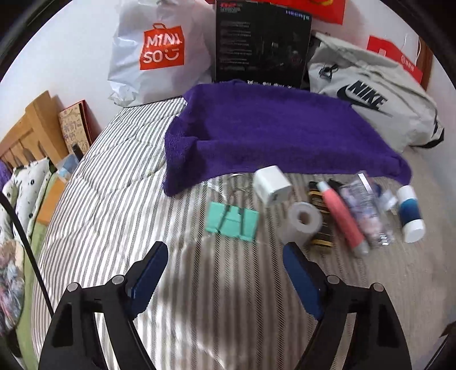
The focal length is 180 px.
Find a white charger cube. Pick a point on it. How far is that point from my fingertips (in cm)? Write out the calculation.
Where the fingertips would meet: at (225, 243), depth: about 13.1 cm
White charger cube: at (272, 185), depth: about 15.1 cm
Ahead = object depth - fingertip depth = 15.1 - 13.1 = 2.0 cm
Right of the fingertips: about 4.1 cm
Down from the fingertips: about -4.6 cm
Total distance = sqrt(ahead^2 + right^2 + down^2) = sqrt(2.0^2 + 4.1^2 + (-4.6)^2) = 6.5 cm
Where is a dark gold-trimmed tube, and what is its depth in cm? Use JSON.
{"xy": [325, 229], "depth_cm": 14.1}
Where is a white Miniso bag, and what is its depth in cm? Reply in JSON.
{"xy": [160, 54], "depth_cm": 21.9}
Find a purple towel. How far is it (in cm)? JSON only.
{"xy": [279, 133], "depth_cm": 23.6}
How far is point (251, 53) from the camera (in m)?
0.285
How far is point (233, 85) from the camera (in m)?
0.283
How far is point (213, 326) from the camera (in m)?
0.103
